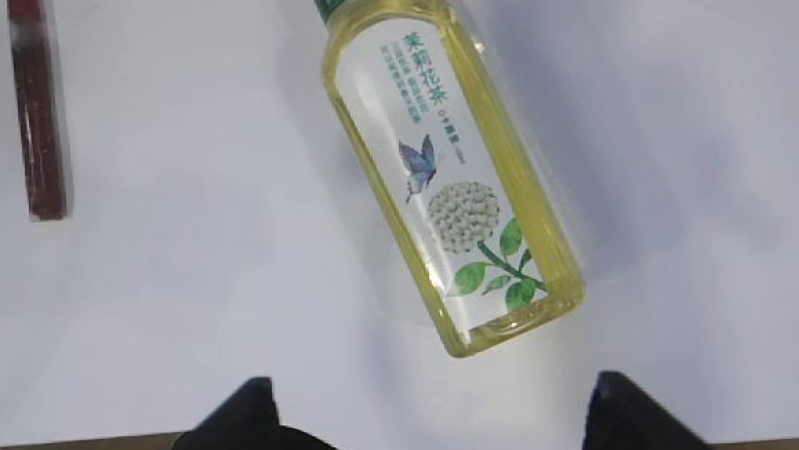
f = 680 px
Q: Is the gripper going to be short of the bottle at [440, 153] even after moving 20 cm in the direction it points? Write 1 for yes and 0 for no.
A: 0
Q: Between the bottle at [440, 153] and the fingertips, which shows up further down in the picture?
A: the fingertips
